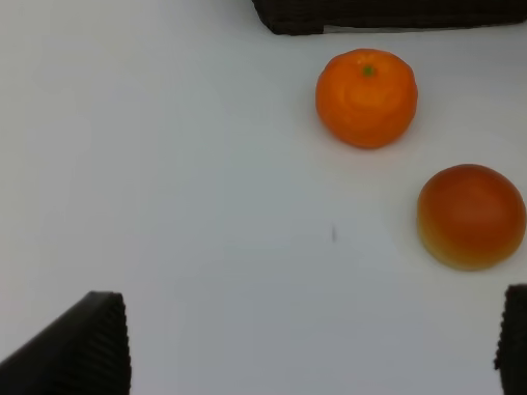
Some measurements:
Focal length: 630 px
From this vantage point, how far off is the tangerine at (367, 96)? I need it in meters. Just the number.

0.412

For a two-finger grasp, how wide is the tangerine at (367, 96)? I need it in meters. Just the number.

0.068

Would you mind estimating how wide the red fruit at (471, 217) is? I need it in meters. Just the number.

0.061

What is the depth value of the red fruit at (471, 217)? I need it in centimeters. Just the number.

35.5

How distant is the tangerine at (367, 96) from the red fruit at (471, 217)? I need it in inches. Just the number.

4.2

